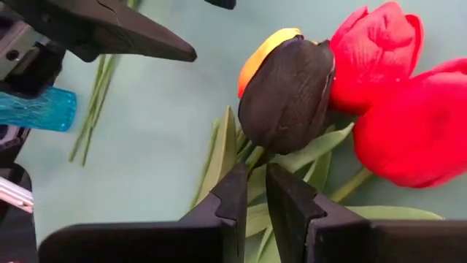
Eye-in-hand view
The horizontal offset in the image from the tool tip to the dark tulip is 0.006 meters right.
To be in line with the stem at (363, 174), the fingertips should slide 0.044 meters right.
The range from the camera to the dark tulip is 0.086 meters.
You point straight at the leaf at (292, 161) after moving 0.016 meters right and 0.002 meters up.
